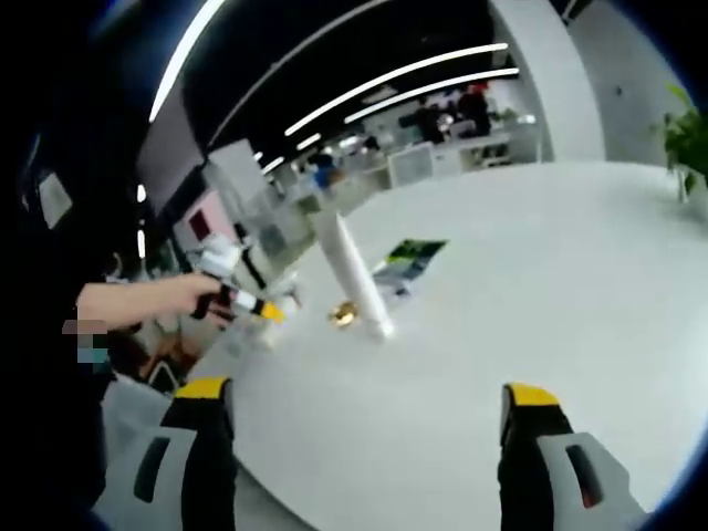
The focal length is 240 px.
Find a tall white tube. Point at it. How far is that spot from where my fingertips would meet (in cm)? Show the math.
Where the fingertips would meet: pixel (387, 372), depth ≈ 12.8 cm
Tall white tube: pixel (337, 243), depth ≈ 25.3 cm
Forward = object depth − fingertip depth = 25.3 − 12.8 = 12.5 cm
Right of the fingertips ≈ -4.4 cm
Down from the fingertips ≈ -9.1 cm
Straight-line distance = √(forward² + right² + down²) = √(12.5² + (-4.4)² + (-9.1)²) = 16.1 cm
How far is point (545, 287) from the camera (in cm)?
25.7
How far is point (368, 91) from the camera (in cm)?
356.6
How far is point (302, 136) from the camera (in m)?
4.390
